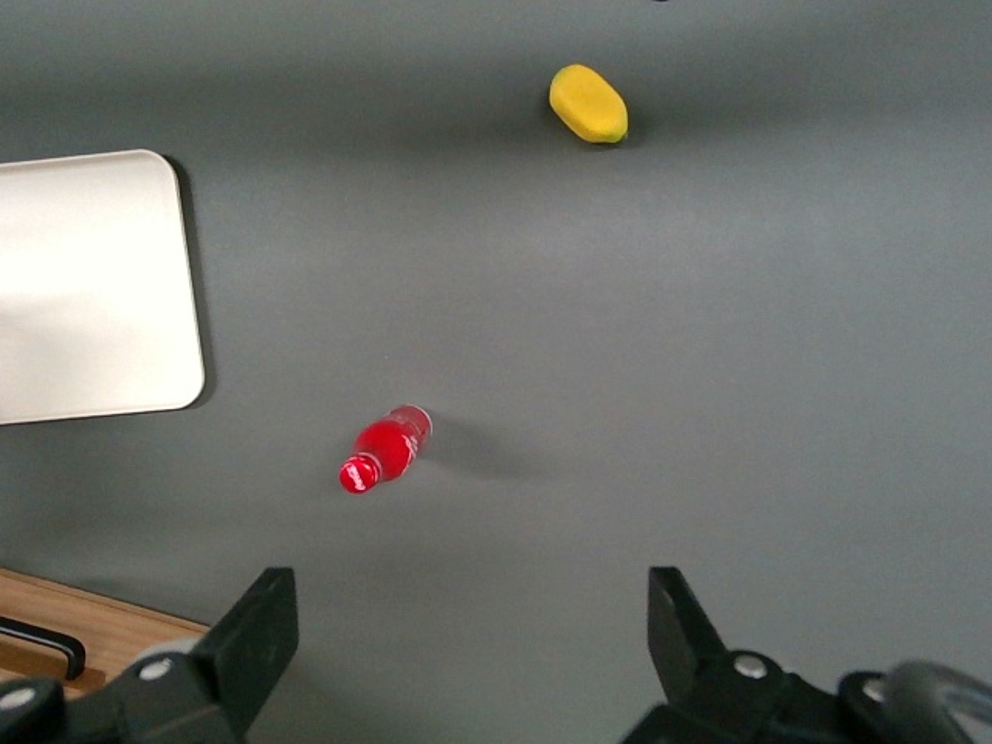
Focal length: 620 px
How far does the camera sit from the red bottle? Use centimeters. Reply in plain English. The photo places the red bottle at a depth of 49.2 centimetres.
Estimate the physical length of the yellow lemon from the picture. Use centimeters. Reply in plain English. The estimated length of the yellow lemon is 8.2 centimetres.
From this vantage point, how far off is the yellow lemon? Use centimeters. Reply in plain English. The yellow lemon has a depth from the camera of 53.9 centimetres.
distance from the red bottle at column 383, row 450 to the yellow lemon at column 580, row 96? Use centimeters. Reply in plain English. Straight-line distance, the red bottle at column 383, row 450 to the yellow lemon at column 580, row 96: 34.7 centimetres.
